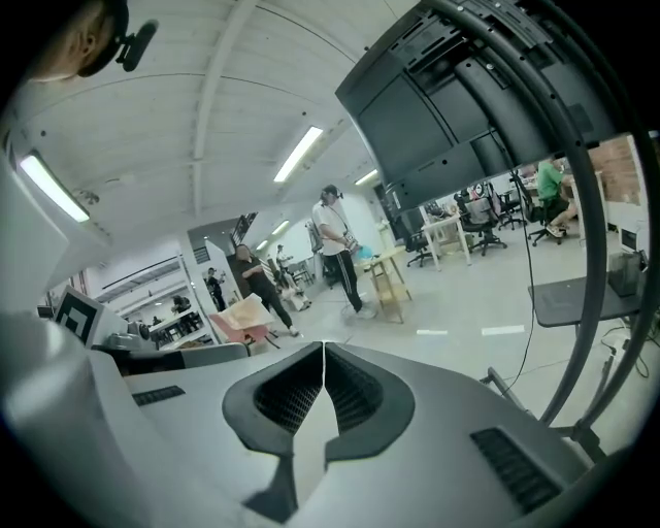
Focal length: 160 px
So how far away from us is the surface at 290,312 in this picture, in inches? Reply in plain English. The camera sees the surface at 290,312 at a depth of 132.0 in.
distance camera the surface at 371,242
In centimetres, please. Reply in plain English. From the lens, the surface at 371,242 is about 453.3 cm away.
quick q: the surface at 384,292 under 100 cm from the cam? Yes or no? no
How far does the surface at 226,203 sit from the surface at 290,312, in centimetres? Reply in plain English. Between the surface at 290,312 and the surface at 226,203, the distance is 277.8 cm.
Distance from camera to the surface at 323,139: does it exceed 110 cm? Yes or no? yes
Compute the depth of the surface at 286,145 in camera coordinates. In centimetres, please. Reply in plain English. Along the camera's viewing axis, the surface at 286,145 is 213.2 cm out.
